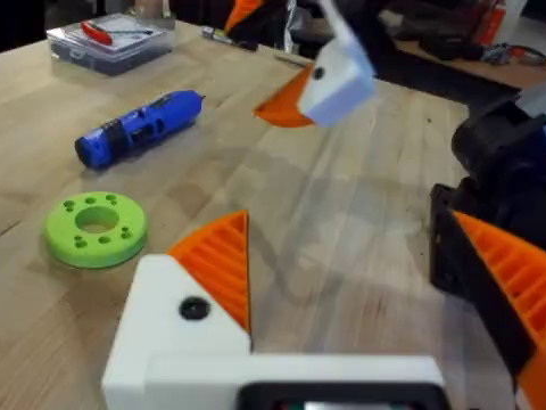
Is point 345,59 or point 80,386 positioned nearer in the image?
point 80,386

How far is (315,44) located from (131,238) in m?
1.284

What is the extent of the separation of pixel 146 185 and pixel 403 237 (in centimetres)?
29.8

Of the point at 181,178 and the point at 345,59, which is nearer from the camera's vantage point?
the point at 345,59

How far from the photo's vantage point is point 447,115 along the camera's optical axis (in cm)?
82.5

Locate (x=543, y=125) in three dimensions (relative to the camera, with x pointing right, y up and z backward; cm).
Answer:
(22.0, 6.4, -35.2)

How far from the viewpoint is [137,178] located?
466 millimetres

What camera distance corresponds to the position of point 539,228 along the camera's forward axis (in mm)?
433

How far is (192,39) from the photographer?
89.4 cm

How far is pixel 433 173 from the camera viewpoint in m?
0.623

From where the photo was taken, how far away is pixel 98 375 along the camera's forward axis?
0.918ft

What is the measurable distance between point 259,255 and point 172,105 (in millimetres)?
249

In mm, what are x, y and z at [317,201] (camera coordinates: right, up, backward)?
(54, 5, -506)

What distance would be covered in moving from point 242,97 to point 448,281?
0.444 m

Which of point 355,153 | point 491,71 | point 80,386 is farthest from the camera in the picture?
point 491,71

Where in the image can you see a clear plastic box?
(114, 60)

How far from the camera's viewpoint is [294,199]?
0.497 meters

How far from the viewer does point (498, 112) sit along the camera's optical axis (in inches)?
15.74
